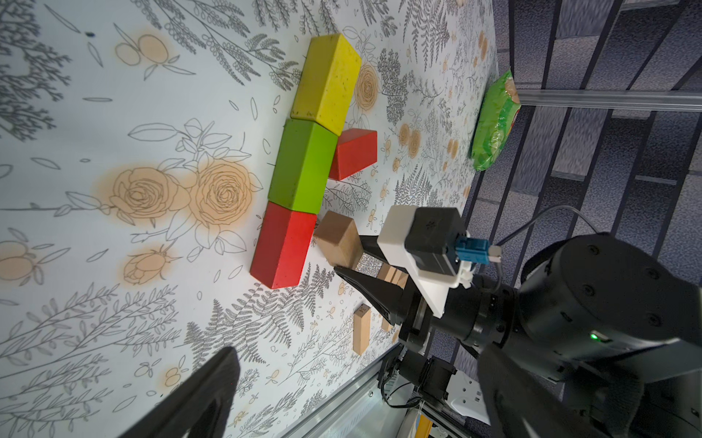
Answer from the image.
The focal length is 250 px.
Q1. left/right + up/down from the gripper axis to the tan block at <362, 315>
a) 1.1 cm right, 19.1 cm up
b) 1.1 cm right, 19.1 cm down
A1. b)

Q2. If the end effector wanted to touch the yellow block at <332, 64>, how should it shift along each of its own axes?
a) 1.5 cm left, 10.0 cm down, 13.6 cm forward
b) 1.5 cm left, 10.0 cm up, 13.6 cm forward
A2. b)

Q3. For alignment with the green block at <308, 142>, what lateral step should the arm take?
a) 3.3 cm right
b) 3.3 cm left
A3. b)

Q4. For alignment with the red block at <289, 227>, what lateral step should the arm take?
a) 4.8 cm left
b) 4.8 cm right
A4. a)

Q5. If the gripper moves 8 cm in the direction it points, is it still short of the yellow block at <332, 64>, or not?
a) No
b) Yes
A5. b)

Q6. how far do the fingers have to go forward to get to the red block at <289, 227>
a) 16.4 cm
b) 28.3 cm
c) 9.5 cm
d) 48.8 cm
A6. c)

